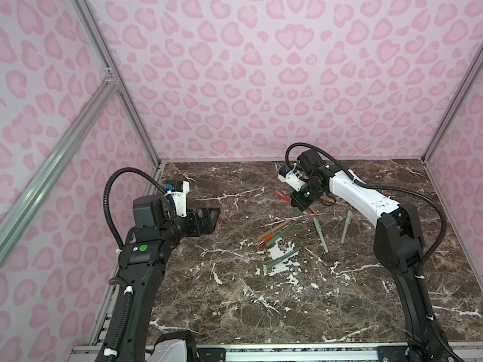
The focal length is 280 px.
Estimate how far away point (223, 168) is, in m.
1.21
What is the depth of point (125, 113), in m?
1.04
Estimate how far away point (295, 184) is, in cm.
89.8
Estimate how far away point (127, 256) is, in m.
0.54
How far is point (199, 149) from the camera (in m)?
1.23
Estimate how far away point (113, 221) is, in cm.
56.0
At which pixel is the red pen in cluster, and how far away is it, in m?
(261, 243), 0.970 m
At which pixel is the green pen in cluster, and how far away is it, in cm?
(280, 233), 99.5 cm
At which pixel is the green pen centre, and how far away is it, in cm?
(316, 222), 102.2 cm
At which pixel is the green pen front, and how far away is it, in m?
(298, 249), 0.960 m
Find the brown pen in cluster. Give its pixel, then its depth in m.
(288, 222), 1.026 m
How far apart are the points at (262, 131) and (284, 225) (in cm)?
39.9
